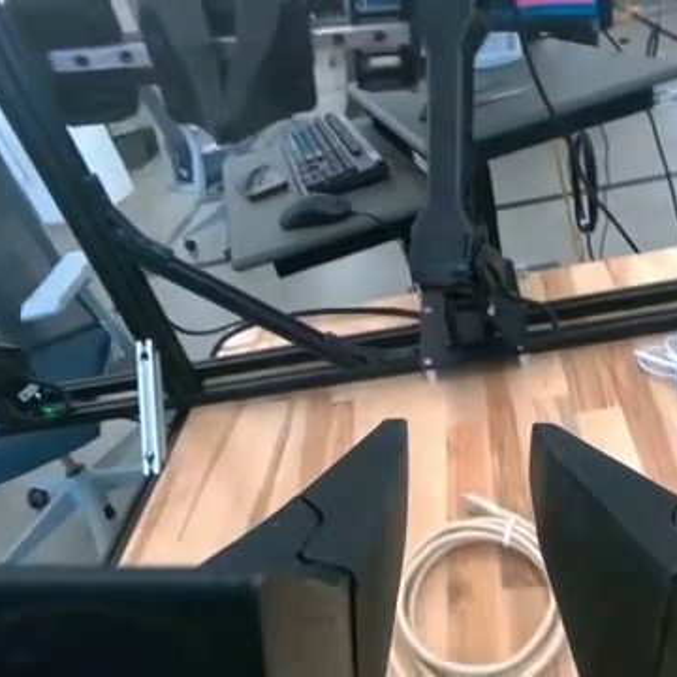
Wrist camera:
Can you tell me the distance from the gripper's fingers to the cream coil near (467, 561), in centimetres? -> 41.4cm
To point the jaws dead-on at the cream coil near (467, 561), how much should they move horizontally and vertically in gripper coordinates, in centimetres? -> 3.3cm right / 28.4cm down
